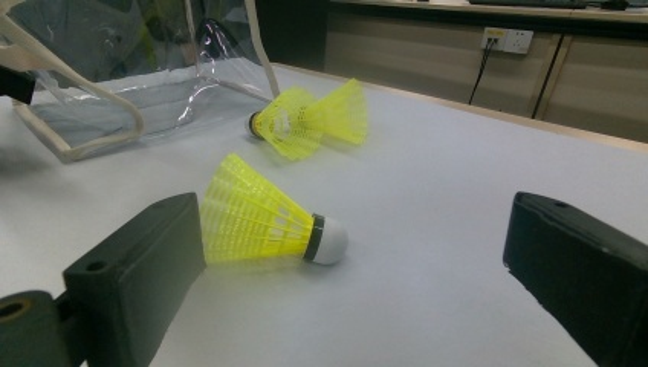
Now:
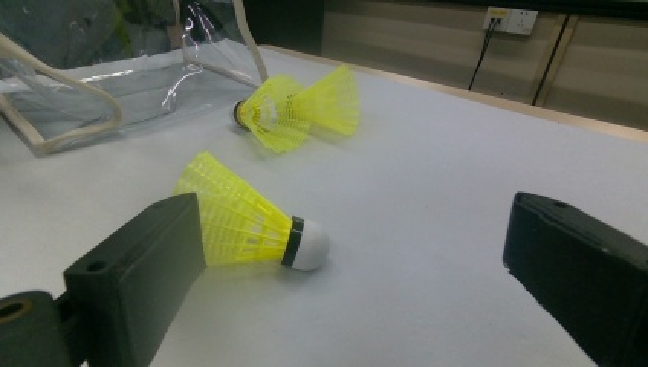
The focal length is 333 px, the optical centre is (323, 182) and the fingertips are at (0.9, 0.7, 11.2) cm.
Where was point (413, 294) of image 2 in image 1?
[425, 287]
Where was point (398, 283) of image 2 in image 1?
[411, 277]
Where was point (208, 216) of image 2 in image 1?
[239, 210]
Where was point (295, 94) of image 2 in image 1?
[307, 105]
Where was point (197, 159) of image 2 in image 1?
[228, 159]
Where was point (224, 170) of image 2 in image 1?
[251, 170]
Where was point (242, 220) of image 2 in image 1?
[269, 215]
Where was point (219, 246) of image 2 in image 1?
[247, 239]
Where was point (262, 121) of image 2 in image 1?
[276, 131]
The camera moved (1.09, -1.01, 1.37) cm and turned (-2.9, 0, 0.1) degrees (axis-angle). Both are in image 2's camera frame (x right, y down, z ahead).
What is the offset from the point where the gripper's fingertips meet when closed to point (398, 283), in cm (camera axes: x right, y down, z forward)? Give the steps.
Match in image 1: (411, 277)
Lens distortion: small
Without the rotation = (411, 277) rotated by (2.9, 0, -0.1) degrees = (410, 259)
Shift in y = 259 − 283 = -24 px
Pixels from centre = 259 − 182 = 77 px
Depth = (focal length × move down − pixels from centre × move ahead) / shift = (333 × (-1.01) − 77 × 1.37) / (-24) = (-336.33 − 105.49) / (-24) = -441.82 / (-24) = 18.4 cm
Right of the camera = (x − centre x) × depth / focal length = (398 − 323) × 18.4 / 333 = 4.1 cm
Down from the camera = (y − centre y) × depth / focal length = (283 − 182) × 18.4 / 333 = 5.6 cm
Offset = (right, down, depth) − fingertips = (4.1, 5.6, 18.4) − (0.9, 0.7, 11.2) = (3.2, 4.9, 7.2) cm
If I closed now, would that point be between the fingertips? no
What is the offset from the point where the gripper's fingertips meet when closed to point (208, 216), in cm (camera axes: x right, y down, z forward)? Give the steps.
Match in image 1: (239, 210)
Lens distortion: small
Without the rotation = (239, 210) rotated by (2.9, 0, -0.1) degrees = (239, 193)
Shift in x = 239 − 208 = 31 px
Pixels from centre = 239 − 323 = -84 px
Depth = (focal length × move right − pixels from centre × move ahead) / shift = (333 × 1.09 − (-84) × 1.37) / 31 = (362.97 − (-115.08)) / 31 = 478.05 / 31 = 15.4 cm
Right of the camera = (x − centre x) × depth / focal length = (208 − 323) × 15.4 / 333 = -5.3 cm
Down from the camera = (y − centre y) × depth / focal length = (216 − 182) × 15.4 / 333 = 1.6 cm
Offset = (right, down, depth) − fingertips = (-5.3, 1.6, 15.4) − (0.9, 0.7, 11.2) = (-6.2, 0.9, 4.2) cm
If I closed now, would that point be between the fingertips? no
